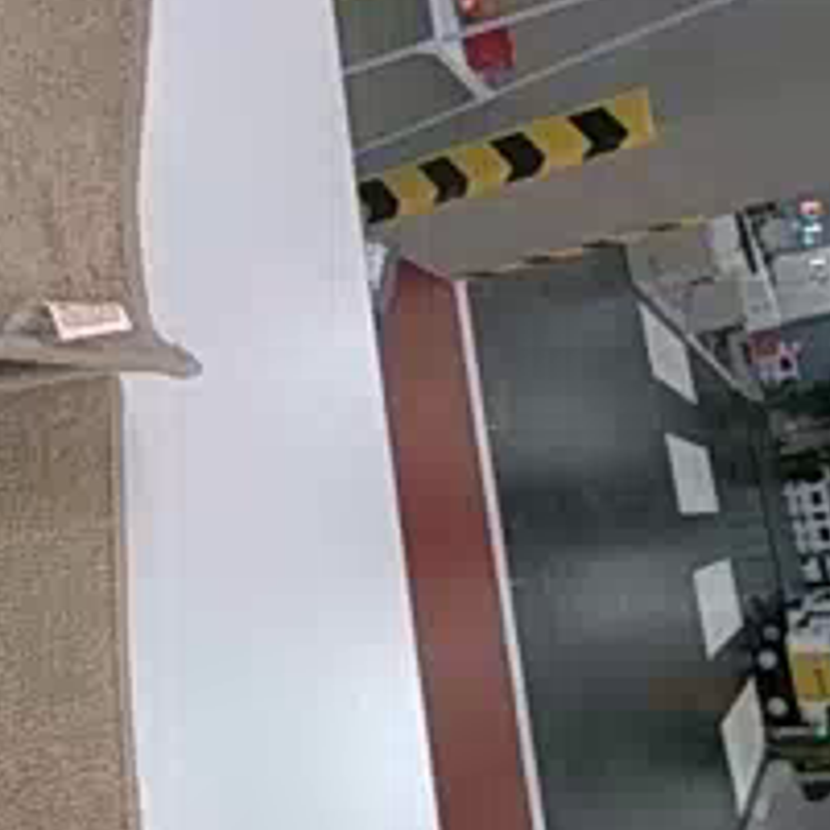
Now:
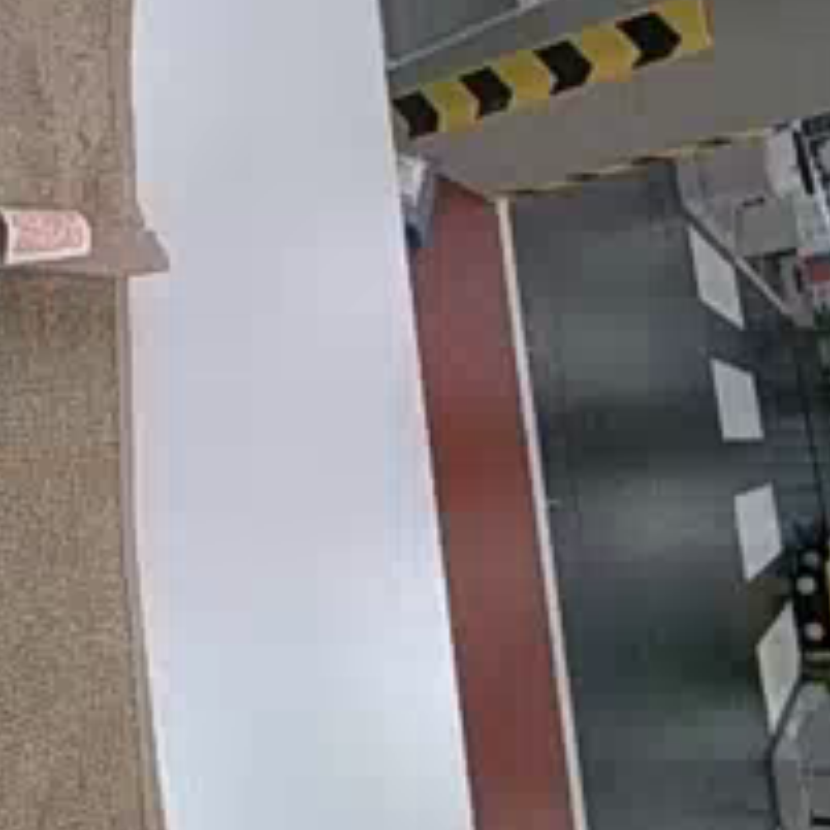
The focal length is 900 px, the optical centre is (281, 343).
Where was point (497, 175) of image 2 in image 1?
[455, 258]
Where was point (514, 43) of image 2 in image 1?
[470, 133]
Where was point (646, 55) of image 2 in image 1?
[596, 147]
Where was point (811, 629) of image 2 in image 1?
[774, 705]
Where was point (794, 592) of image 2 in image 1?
[756, 667]
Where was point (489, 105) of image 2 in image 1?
[447, 192]
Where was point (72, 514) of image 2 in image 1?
[70, 663]
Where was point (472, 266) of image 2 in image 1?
[433, 347]
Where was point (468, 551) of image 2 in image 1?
[434, 634]
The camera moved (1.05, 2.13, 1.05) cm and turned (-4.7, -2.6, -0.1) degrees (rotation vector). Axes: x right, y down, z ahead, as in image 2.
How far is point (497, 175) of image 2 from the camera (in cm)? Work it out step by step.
Same point in image 1: (455, 258)
Lens distortion: small
Corrected for the turn = (455, 258) rotated by (4.7, 2.6, 0.1) degrees = (500, 182)
Shift in y = 182 - 175 = 7 px, too small to triangulate
Depth ≈ 270.5 cm
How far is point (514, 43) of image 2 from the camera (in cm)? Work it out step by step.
Same point in image 1: (470, 133)
Lens distortion: small
Corrected for the turn = (470, 133) rotated by (4.7, 2.6, 0.1) degrees = (518, 51)
Shift in y = 51 - 43 = 8 px, too small to triangulate
Depth ≈ 208.9 cm
